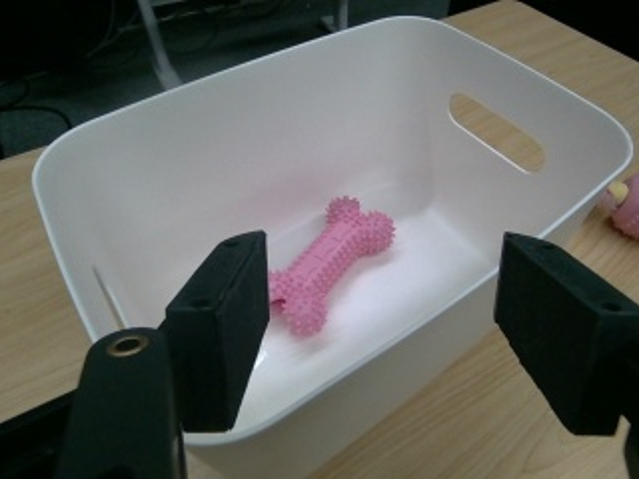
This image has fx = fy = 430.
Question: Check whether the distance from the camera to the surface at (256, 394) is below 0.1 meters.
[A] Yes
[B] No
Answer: B

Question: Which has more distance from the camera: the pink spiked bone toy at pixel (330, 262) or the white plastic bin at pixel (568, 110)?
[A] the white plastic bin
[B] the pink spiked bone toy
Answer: B

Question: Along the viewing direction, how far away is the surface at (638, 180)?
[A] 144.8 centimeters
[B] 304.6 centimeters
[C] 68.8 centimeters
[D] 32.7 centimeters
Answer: D

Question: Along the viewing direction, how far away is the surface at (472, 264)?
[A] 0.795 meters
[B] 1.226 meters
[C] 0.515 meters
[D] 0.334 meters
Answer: D

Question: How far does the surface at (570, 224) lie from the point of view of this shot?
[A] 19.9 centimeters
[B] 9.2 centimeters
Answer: A

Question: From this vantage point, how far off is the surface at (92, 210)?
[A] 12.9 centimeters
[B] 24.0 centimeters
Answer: B

